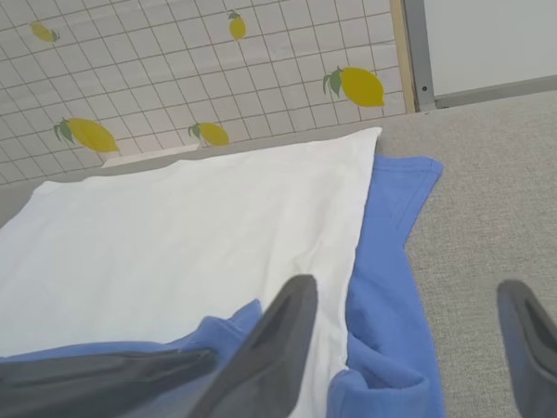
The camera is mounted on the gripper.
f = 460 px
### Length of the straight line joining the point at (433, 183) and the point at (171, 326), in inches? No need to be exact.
8

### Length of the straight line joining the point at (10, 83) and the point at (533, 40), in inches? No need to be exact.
42

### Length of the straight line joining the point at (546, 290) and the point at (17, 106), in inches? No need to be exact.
44

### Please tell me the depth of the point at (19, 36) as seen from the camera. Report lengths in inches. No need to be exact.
39

